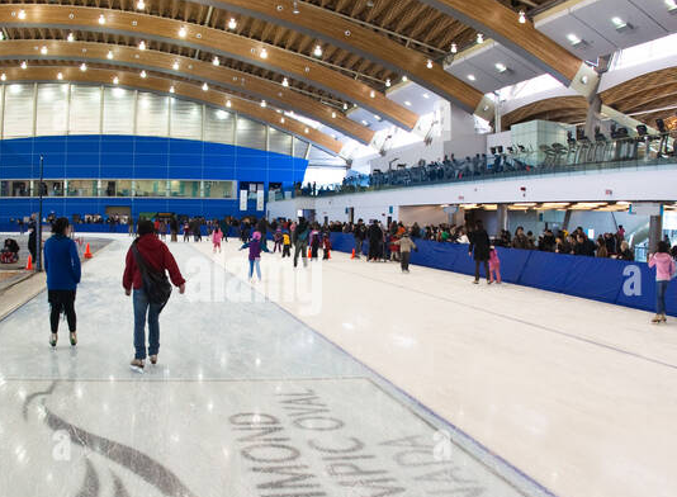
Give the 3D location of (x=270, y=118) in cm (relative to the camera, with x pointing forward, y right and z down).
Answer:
(5997, -590, -1033)

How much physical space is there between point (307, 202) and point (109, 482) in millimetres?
51262

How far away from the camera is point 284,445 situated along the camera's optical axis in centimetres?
531

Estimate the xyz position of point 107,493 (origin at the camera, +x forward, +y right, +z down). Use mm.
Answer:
(4103, -1431, 1512)

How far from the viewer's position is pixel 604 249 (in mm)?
20388

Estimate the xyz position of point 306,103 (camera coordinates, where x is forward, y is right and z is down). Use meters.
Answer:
(52.42, -2.62, -10.01)

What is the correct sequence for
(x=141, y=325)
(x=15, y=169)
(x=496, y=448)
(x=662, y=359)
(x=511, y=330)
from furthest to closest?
(x=15, y=169) > (x=511, y=330) > (x=662, y=359) > (x=141, y=325) > (x=496, y=448)

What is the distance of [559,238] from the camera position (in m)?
23.1

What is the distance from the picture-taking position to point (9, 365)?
7.91 meters

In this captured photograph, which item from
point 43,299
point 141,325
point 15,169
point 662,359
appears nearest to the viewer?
point 141,325

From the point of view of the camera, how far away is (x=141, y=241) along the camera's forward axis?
770 centimetres

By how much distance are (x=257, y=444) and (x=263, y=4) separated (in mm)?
31501

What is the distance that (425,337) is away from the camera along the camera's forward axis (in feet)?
36.5

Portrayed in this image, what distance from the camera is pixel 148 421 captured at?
5.79m

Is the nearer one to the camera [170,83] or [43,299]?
[43,299]

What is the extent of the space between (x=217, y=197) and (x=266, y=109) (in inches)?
319

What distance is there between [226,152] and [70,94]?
13.4 metres

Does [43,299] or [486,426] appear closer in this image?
[486,426]

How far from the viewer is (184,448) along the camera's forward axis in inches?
201

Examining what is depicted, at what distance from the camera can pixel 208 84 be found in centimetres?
5367

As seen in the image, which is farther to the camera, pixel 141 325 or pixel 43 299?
pixel 43 299

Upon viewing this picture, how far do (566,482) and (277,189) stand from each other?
188ft

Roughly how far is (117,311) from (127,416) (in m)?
7.64
